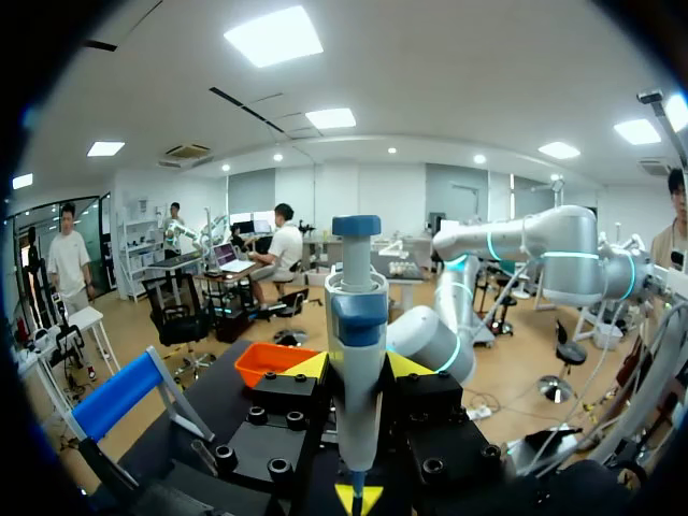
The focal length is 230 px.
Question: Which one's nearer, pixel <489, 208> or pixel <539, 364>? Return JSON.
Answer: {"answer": "pixel <539, 364>"}

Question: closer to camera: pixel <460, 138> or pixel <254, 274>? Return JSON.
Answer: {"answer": "pixel <254, 274>"}

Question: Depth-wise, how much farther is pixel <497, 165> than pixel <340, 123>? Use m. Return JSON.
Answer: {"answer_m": 1.21}

